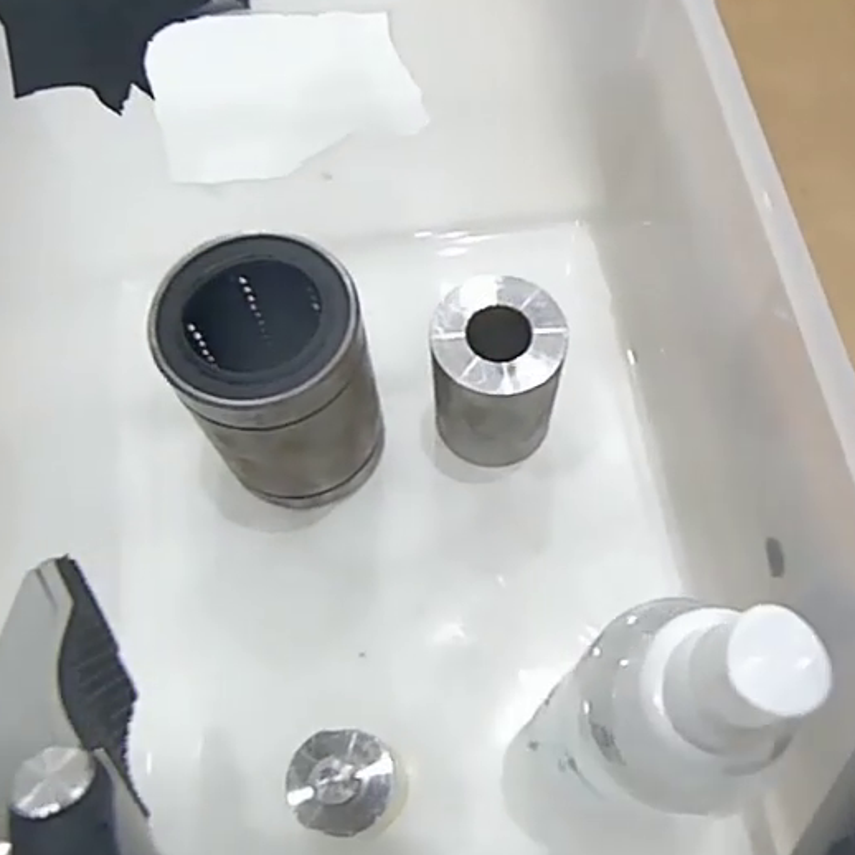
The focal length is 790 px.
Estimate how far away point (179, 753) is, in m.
0.223
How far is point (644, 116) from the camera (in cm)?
23.7
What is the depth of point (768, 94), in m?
0.317
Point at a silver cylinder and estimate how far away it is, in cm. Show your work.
Pixel: (253, 330)
Edge pixels: (233, 239), (300, 506)
Span in the image = sqrt((300 - 233)**2 + (506 - 239)**2) = 275 px
Actual span ~ 7.8 cm
Depth = focal length * actual span / span in the image = 790 * 7.8 / 275 = 22.4 cm
